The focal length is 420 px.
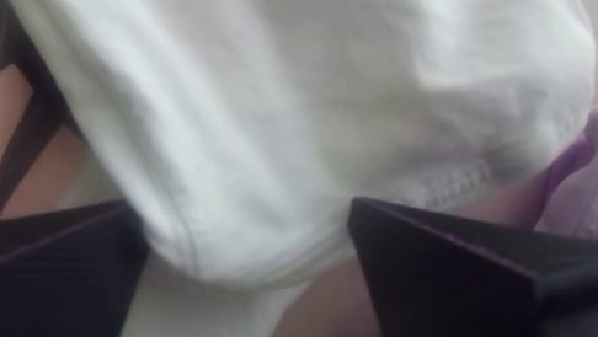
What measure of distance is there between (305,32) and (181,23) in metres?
0.032

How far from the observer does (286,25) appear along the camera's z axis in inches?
4.04

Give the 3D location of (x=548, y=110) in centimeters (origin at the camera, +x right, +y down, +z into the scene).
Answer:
(7.9, -1.5, 11.7)

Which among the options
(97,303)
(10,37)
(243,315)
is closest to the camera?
(97,303)

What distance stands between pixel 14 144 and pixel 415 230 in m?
0.109

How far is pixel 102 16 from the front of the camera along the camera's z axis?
8.4 cm

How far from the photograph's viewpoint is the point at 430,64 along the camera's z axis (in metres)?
0.106

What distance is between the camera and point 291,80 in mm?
105

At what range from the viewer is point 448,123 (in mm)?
112

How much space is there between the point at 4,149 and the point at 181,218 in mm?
61

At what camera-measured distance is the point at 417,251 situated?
77 mm

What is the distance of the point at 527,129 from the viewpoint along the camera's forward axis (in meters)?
0.116

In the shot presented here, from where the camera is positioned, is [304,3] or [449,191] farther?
[449,191]

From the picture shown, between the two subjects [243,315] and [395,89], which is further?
[243,315]

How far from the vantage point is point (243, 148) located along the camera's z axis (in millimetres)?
102

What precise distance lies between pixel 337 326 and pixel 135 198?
108 millimetres

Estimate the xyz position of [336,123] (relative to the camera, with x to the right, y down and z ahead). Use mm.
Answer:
(10, -12, 110)

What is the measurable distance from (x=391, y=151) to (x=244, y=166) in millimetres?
40

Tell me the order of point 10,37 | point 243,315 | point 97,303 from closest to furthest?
point 97,303 < point 10,37 < point 243,315

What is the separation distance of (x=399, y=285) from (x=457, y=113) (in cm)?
5.2

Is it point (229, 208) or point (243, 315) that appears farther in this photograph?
point (243, 315)

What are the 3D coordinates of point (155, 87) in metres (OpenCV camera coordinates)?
(-0.032, -0.018, 0.090)

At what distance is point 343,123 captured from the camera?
0.361 feet
